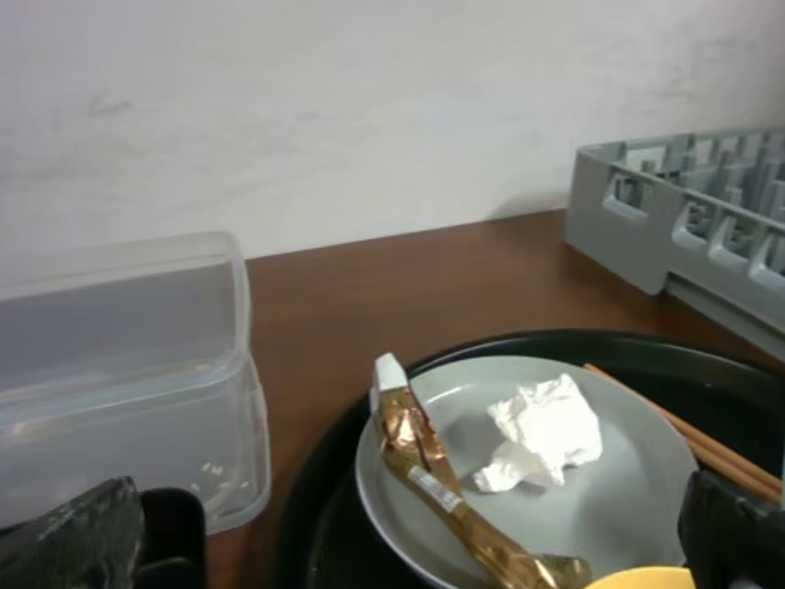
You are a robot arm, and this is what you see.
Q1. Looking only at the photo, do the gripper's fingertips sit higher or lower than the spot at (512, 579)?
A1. Higher

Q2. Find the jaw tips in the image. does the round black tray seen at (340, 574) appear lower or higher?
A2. Lower

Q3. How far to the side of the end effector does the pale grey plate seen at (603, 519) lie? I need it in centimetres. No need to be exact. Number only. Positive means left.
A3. -10

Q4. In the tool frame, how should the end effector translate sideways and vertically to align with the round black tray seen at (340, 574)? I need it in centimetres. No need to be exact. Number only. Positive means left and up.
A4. [+4, -17]

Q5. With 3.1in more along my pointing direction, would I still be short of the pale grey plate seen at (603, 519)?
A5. Yes

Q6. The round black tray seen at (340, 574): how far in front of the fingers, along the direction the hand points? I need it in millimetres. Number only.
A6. 118

